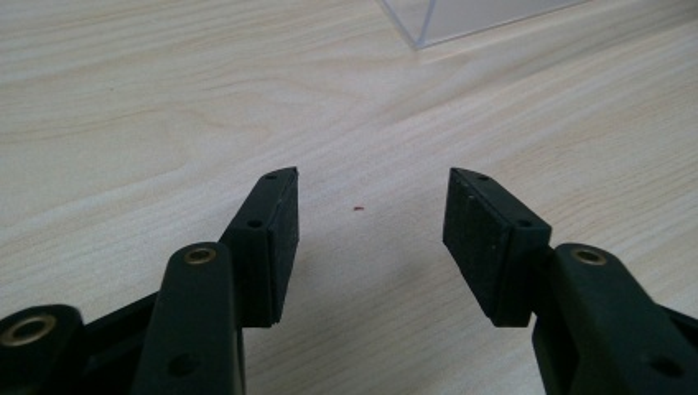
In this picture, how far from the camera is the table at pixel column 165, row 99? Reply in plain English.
The camera sees the table at pixel column 165, row 99 at a depth of 5.6 inches.
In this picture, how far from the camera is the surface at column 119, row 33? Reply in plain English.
The camera sees the surface at column 119, row 33 at a depth of 6.1 inches.
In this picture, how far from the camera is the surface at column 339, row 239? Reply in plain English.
The camera sees the surface at column 339, row 239 at a depth of 4.8 inches.
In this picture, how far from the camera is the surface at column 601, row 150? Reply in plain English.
The camera sees the surface at column 601, row 150 at a depth of 5.8 inches.
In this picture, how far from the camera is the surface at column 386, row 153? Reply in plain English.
The camera sees the surface at column 386, row 153 at a depth of 5.4 inches.
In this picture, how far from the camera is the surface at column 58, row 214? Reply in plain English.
The camera sees the surface at column 58, row 214 at a depth of 4.7 inches.
